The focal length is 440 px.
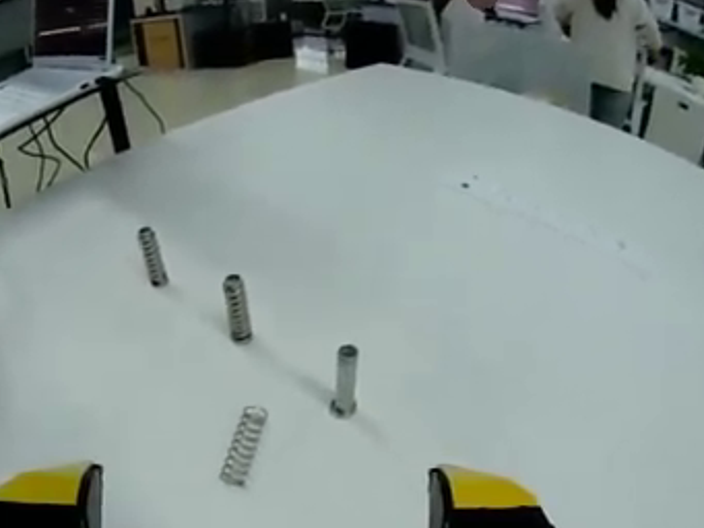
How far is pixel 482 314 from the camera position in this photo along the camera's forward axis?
0.360m

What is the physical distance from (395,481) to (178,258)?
0.290m

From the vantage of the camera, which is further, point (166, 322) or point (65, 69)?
point (65, 69)

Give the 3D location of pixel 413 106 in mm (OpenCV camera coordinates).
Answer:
(133, -312, 833)

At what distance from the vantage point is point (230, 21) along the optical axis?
14.617ft

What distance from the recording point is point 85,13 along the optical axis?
0.478 meters

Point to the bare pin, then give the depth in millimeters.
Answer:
(347, 380), 253 millimeters

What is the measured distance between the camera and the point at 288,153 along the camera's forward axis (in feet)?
2.013

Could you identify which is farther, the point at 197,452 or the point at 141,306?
the point at 141,306

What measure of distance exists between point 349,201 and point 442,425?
0.976 feet

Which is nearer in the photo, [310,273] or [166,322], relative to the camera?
[166,322]

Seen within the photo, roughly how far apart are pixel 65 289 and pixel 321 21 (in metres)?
5.762

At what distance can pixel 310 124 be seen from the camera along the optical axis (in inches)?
28.11

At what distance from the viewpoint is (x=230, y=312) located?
0.301 meters

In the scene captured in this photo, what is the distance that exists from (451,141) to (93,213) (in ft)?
1.770

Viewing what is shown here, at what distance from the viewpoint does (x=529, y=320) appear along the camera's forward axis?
356 millimetres

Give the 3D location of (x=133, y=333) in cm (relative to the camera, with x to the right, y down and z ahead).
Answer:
(-17.6, 5.6, 31.9)

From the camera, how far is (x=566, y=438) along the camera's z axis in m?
0.264
